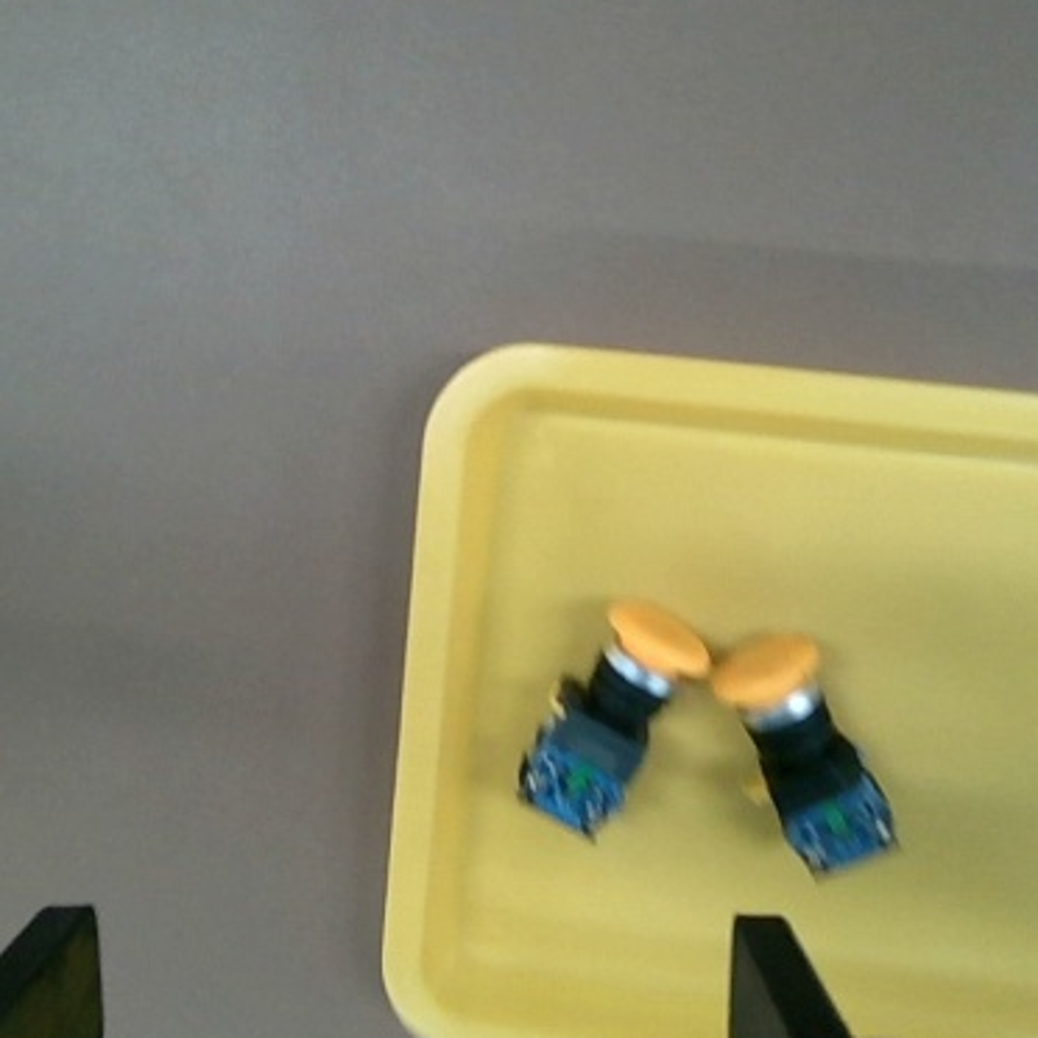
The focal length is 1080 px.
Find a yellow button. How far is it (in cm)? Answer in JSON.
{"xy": [648, 629], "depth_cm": 37.5}
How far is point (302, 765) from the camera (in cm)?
41.8
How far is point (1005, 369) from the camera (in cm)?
36.2
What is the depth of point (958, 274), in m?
0.359
